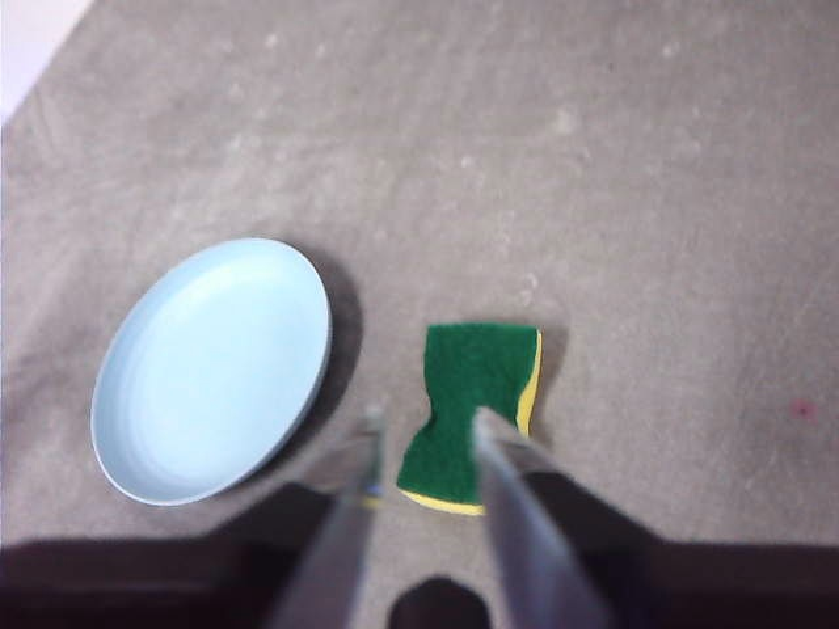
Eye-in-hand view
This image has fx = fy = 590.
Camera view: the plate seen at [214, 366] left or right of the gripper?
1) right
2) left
2

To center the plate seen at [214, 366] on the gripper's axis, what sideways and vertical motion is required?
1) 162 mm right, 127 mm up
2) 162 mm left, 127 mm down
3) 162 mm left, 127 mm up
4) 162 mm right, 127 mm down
2

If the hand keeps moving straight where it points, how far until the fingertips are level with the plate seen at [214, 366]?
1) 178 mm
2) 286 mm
2

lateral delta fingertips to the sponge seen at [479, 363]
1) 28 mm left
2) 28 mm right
2

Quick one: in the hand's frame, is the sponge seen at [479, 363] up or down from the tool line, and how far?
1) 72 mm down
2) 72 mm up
1

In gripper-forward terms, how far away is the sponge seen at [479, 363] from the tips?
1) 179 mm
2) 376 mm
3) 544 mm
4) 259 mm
1

